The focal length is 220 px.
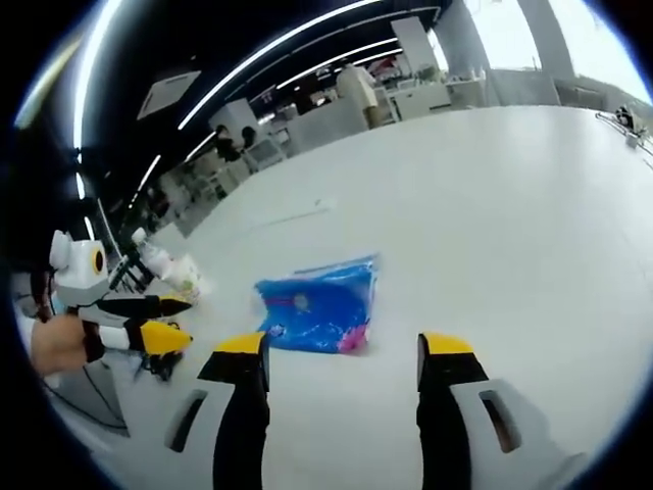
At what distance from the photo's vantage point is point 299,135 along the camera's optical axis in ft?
3.665

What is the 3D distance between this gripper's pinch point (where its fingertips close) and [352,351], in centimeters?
6.0

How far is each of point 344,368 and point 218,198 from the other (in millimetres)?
5397

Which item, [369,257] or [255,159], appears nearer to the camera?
[369,257]

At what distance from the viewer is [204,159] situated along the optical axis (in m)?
4.338

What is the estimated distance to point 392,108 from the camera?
2.495m

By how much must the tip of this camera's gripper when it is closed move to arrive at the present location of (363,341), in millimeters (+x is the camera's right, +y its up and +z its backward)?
(8, -29, -33)

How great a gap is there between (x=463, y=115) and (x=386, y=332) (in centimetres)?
77.2

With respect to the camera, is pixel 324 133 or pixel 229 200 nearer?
pixel 229 200

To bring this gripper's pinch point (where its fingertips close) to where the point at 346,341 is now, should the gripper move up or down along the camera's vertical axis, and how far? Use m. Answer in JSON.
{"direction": "down", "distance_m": 0.036}

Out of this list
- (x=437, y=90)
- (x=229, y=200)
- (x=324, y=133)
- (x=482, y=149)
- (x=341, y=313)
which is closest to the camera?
(x=341, y=313)

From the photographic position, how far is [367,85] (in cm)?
207.7

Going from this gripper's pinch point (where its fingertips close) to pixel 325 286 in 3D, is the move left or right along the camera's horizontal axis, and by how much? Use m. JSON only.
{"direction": "left", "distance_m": 0.024}

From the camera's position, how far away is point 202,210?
449.7 cm

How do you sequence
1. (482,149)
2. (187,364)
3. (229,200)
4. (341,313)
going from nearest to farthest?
(341,313)
(187,364)
(482,149)
(229,200)

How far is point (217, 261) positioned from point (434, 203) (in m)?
0.444

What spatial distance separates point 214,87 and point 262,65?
1302 millimetres

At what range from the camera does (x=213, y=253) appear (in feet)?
1.571

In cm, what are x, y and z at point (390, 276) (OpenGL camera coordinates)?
(5.3, -4.0, -21.9)

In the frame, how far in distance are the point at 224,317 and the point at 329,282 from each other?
0.611 ft

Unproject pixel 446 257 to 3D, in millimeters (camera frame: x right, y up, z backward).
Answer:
(111, -21, -204)

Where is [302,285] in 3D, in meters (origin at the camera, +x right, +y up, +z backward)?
(-0.038, -0.049, -0.215)

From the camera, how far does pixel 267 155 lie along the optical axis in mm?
2798

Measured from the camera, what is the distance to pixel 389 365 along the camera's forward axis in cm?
14.6

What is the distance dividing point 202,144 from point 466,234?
19.107ft

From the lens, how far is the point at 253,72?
3.676 meters

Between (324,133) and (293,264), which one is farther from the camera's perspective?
(324,133)
